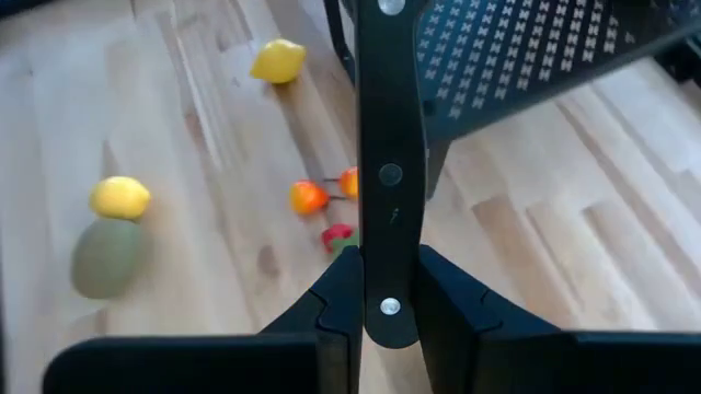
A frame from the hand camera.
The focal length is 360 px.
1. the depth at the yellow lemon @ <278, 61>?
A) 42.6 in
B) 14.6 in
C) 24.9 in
B
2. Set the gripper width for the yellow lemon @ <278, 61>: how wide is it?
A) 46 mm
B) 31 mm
A
